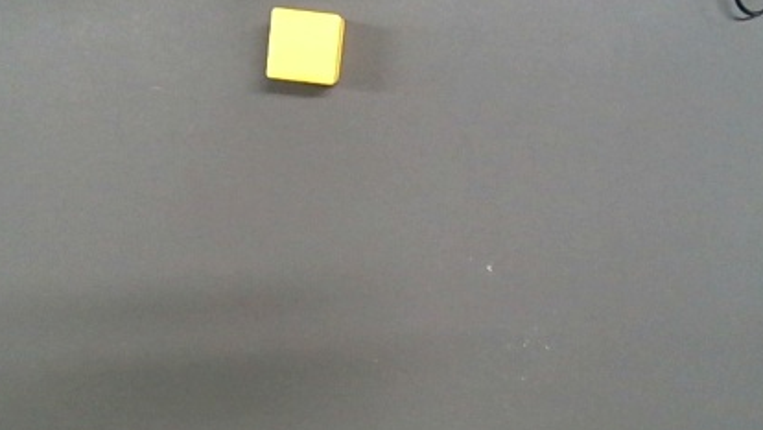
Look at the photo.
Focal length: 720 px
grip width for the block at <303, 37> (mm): 52
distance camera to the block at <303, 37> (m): 0.516
